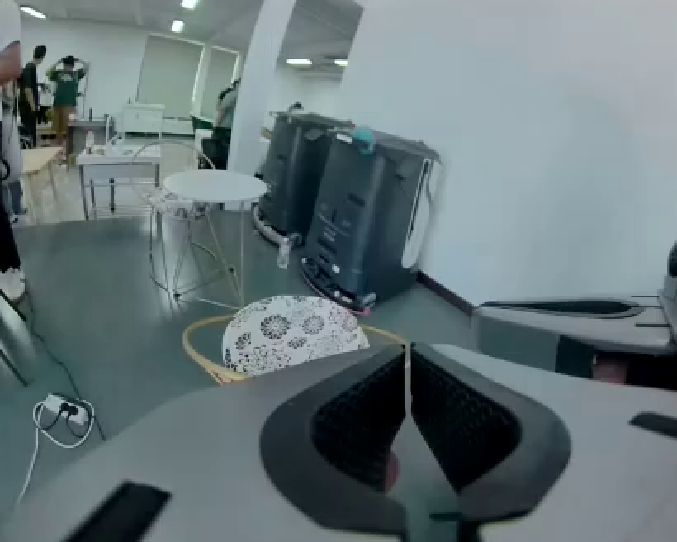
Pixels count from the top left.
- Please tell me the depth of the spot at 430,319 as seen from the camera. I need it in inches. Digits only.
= 64.8
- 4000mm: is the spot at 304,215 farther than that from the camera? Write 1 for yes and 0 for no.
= 0
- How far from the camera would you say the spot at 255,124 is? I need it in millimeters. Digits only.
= 2171
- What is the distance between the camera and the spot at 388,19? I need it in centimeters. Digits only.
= 159.6
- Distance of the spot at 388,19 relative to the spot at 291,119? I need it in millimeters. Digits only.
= 1446
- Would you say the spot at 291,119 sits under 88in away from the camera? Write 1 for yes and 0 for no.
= 1
